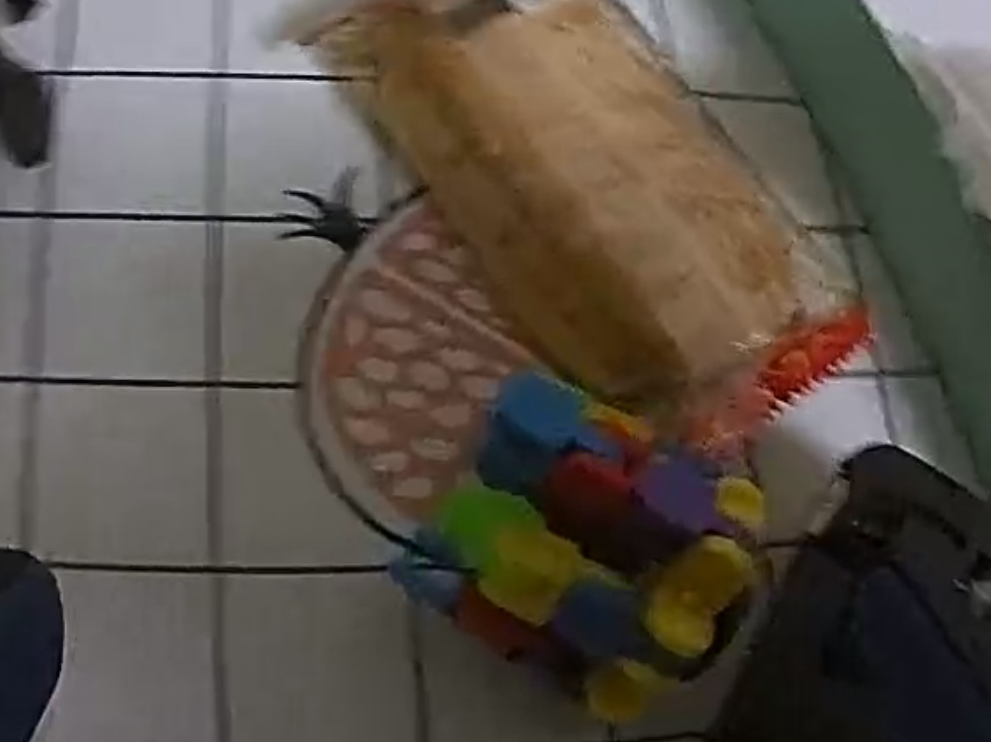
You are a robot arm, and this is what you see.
Seen from the camera, the multicoloured block toy at (596, 548) lies at a depth of 13.2 cm.
In reality, the multicoloured block toy at (596, 548) is 3.9 cm wide.
